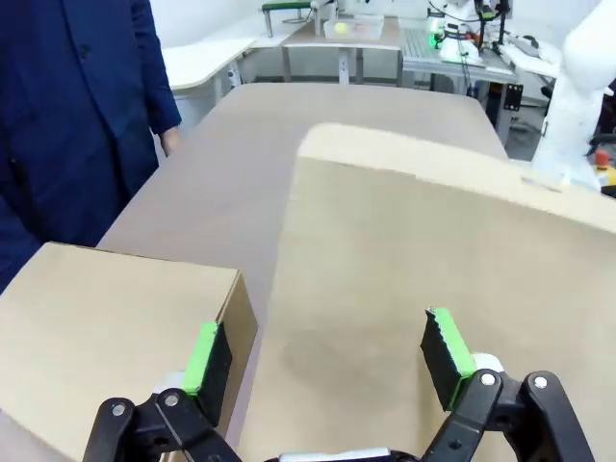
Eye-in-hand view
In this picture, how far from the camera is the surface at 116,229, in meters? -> Looks like 0.447m.
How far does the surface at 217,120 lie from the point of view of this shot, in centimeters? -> Close to 66.6cm.
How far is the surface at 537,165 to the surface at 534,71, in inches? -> I get 49.2in.
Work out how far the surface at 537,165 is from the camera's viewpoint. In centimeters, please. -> Estimated at 62.2cm.
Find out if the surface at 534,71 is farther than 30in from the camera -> yes
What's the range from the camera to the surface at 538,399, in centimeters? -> Roughly 7.5cm from the viewpoint.
